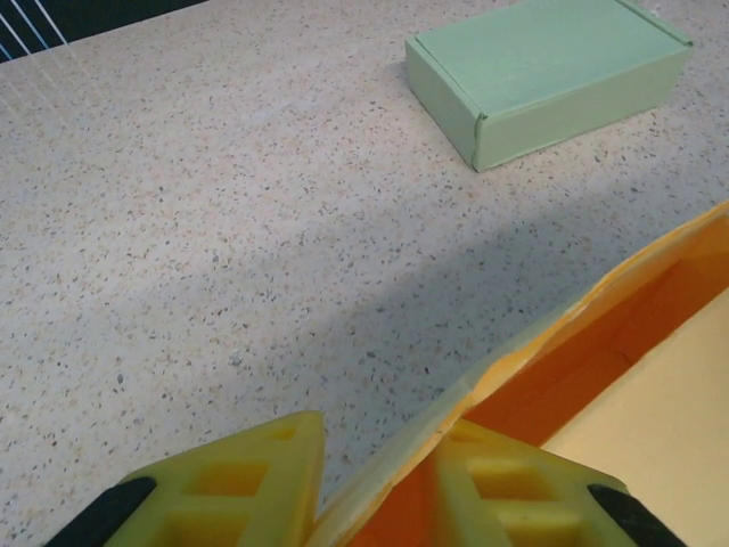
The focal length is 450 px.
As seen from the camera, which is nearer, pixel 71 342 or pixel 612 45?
pixel 71 342

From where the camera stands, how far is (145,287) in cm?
27.0

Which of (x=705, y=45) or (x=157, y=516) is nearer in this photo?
(x=157, y=516)

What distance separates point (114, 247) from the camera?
11.45 inches

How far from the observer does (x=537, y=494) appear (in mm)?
67

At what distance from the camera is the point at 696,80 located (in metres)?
0.315

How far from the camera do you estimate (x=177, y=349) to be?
244 millimetres

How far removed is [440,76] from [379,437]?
22.2cm

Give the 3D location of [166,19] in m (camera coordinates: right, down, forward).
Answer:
(-0.206, -0.264, 0.458)

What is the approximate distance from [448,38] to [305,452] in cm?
31.0

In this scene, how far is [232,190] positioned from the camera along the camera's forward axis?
307mm

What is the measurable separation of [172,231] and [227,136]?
0.309ft

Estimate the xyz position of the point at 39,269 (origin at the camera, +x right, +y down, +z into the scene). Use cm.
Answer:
(-21.3, -0.2, 28.8)

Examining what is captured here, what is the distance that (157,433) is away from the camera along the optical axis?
21.9 centimetres

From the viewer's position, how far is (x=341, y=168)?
30.7 cm

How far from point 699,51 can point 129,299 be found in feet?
1.445
